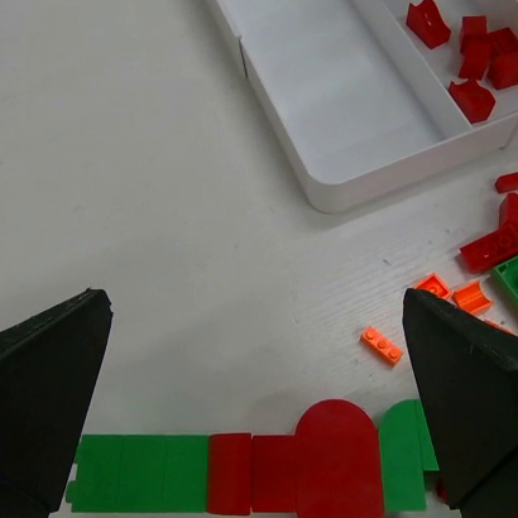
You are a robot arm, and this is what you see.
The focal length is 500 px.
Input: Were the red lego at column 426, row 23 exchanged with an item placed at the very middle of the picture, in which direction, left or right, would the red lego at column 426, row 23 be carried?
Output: left
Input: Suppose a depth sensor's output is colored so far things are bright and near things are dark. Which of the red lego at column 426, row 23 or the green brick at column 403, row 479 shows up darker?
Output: the green brick
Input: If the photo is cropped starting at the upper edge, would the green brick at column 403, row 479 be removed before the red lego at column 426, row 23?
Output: no
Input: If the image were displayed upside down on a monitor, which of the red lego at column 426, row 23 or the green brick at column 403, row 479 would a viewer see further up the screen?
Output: the green brick
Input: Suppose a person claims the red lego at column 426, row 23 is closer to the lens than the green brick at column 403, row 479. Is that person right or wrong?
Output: wrong
